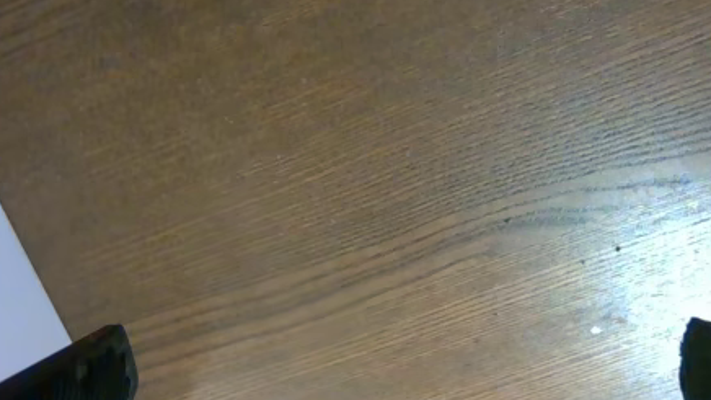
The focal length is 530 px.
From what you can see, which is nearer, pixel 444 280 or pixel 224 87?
pixel 224 87

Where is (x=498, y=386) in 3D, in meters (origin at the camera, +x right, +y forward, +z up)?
(0.075, 0.279, -0.097)

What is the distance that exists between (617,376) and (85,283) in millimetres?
273

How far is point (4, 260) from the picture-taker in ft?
0.821

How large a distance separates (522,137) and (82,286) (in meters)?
0.224

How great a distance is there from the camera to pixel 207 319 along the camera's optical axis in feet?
0.898

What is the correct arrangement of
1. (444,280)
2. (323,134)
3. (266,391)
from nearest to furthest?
(323,134) < (444,280) < (266,391)

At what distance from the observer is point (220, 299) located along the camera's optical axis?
10.61 inches

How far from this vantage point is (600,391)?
27.7 cm

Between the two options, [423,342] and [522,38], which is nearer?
[522,38]

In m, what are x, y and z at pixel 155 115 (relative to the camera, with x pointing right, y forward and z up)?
(-0.088, 0.239, 0.038)

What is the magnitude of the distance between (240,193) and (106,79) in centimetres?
7.6

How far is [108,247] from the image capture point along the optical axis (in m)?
0.263

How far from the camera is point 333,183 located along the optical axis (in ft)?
0.804

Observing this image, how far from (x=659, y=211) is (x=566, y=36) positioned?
95 mm

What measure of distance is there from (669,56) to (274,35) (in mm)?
171

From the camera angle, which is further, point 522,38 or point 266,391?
point 266,391

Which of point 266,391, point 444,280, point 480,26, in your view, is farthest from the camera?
point 266,391

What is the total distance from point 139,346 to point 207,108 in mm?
131

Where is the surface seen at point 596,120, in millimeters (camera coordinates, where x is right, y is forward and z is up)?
(108, 228, 36)

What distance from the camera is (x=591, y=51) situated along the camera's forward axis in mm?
218

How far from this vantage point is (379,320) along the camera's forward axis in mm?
269

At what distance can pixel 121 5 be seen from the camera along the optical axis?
223 millimetres
